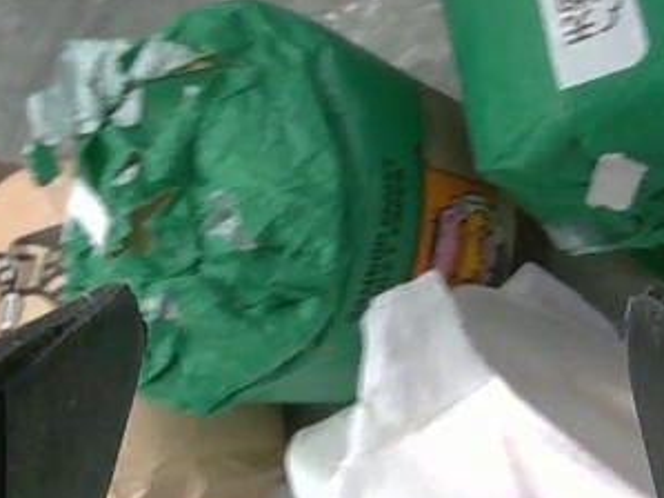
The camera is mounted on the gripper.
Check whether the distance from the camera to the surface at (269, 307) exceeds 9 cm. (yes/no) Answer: yes
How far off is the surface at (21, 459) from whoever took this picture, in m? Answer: About 0.11 m from the camera.
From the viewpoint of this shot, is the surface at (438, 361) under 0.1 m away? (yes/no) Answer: no
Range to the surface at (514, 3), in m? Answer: 0.19 m or so.
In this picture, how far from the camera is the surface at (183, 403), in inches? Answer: Looks like 9 in.
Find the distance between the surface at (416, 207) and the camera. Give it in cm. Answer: About 22 cm.
